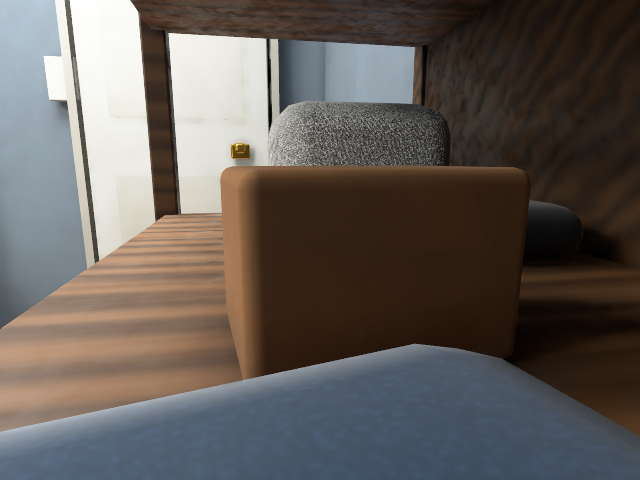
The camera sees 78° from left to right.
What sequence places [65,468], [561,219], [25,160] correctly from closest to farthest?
1. [65,468]
2. [561,219]
3. [25,160]

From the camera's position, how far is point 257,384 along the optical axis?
82 millimetres

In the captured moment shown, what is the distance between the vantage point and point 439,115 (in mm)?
545

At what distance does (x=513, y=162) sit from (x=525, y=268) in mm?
233

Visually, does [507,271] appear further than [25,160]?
No

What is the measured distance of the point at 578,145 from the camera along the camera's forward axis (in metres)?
0.45

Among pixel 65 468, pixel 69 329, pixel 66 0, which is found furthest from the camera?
pixel 66 0

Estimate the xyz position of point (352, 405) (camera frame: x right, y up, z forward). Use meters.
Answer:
(0.006, -0.030, 0.071)

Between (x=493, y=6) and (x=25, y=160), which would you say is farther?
(x=25, y=160)

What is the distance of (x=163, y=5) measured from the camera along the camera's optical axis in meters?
0.59

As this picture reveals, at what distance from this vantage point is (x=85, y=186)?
1787mm

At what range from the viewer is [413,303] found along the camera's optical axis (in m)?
0.18

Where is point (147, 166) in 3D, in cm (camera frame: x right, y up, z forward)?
(-80.2, 34.2, 182.9)

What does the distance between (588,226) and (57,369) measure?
0.50 m

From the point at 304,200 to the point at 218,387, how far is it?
8.5cm

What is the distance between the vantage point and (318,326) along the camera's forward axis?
0.539ft

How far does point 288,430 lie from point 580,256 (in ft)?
1.55

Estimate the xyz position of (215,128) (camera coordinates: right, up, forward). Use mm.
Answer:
(-492, 525, 1853)

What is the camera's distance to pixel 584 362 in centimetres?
20.5

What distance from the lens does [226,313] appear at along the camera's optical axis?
0.27m

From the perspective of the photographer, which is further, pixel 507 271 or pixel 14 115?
pixel 14 115

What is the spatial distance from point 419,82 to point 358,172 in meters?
0.75

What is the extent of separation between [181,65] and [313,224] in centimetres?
189.9
